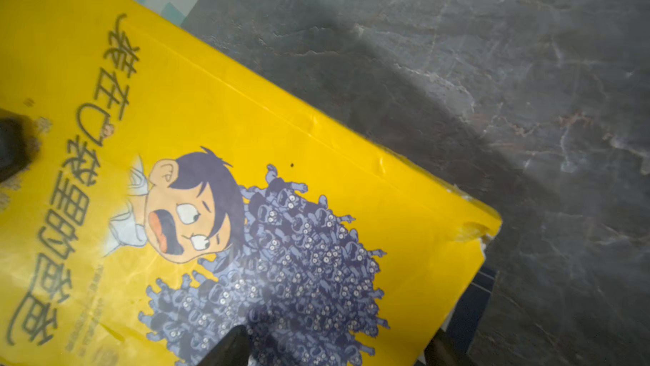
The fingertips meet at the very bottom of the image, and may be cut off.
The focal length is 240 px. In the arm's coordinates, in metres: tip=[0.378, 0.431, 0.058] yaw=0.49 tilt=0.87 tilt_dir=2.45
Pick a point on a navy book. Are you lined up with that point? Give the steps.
Navy book: pixel (464, 315)
Going straight down, the gripper lands at: (338, 344)
Offset right in the picture ≈ 0.047 m
Offset up in the picture ≈ 0.009 m
Picture right, in the arm's axes = (cos(yaw), sin(yaw)) = (cos(0.49), sin(0.49)) = (0.882, 0.471)
Picture up, in the arm's axes = (-sin(yaw), cos(yaw)) = (-0.471, 0.882)
Move = offset right · picture right + offset up · picture up = 0.047 · (0.882, 0.471) + 0.009 · (-0.471, 0.882) = (0.037, 0.030) m
Target = tip + move = (0.378, 0.431) + (0.037, 0.030) = (0.415, 0.461) m
Length of the move = √(0.037² + 0.030²) = 0.048 m
Lined up (within 0.02 m)? 0.048 ≥ 0.02, so no
